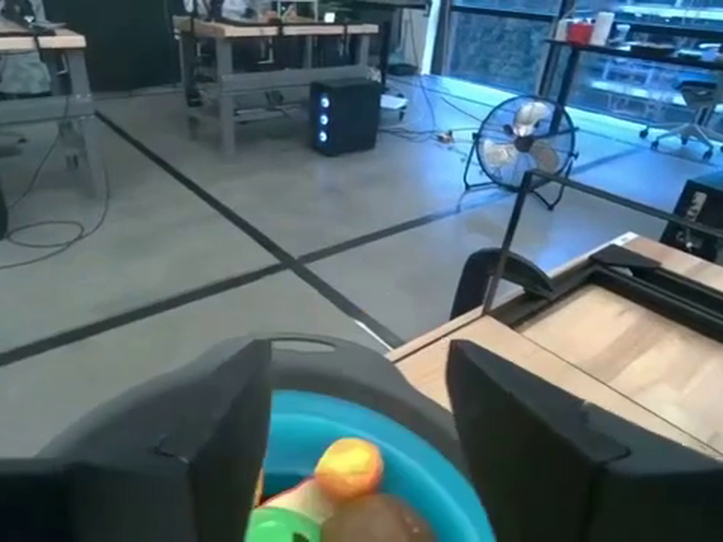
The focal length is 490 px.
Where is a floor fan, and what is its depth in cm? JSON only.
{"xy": [523, 140], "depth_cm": 286.2}
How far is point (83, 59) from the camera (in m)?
2.320
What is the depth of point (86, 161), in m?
2.799
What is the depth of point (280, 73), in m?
3.161
